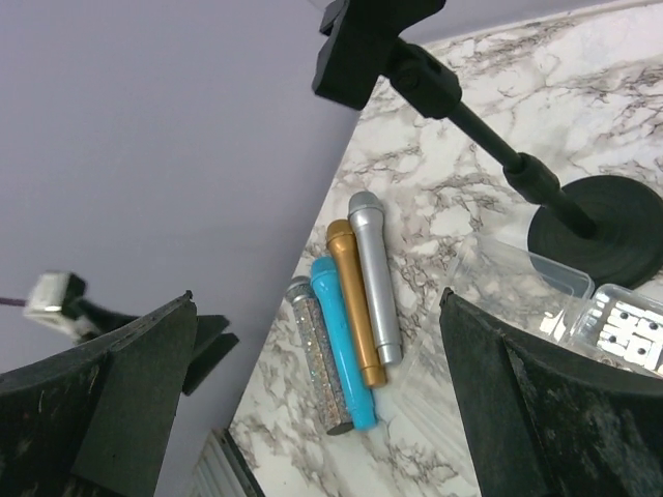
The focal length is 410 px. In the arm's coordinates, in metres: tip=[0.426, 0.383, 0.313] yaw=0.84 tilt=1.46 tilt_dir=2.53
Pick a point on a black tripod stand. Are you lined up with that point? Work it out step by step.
Black tripod stand: at (597, 225)
Where the gripper would land, going straight down: (594, 398)
Error right in the picture ≈ 0.051 m
Error up in the picture ≈ 0.130 m
Picture right, in the arm's axes = (cos(yaw), sin(yaw)) = (cos(0.84), sin(0.84)) = (0.667, 0.745)
Picture up, in the arm's axes = (-sin(yaw), cos(yaw)) = (-0.745, 0.667)
Move = error right × picture right + error up × picture up = 0.051 × (0.667, 0.745) + 0.130 × (-0.745, 0.667) = (-0.063, 0.125) m
Goal = tip + move = (0.426, 0.383) + (-0.063, 0.125) = (0.363, 0.508) m
Length of the move = √((-0.063)² + 0.125²) = 0.140 m
Lined up (within 0.02 m)? 0.140 ≥ 0.02, so no
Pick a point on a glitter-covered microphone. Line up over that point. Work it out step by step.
Glitter-covered microphone: at (329, 401)
Where the gripper would land, going straight down: (594, 398)
Error right in the picture ≈ -0.280 m
Error up in the picture ≈ 0.035 m
Picture right, in the arm's axes = (cos(yaw), sin(yaw)) = (cos(0.84), sin(0.84)) = (0.667, 0.745)
Picture up, in the arm's axes = (-sin(yaw), cos(yaw)) = (-0.745, 0.667)
Move = error right × picture right + error up × picture up = -0.280 × (0.667, 0.745) + 0.035 × (-0.745, 0.667) = (-0.213, -0.185) m
Goal = tip + move = (0.426, 0.383) + (-0.213, -0.185) = (0.213, 0.198) m
Length of the move = √((-0.213)² + (-0.185)²) = 0.282 m
Lined up before the move (within 0.02 m)? 0.282 ≥ 0.02, so no
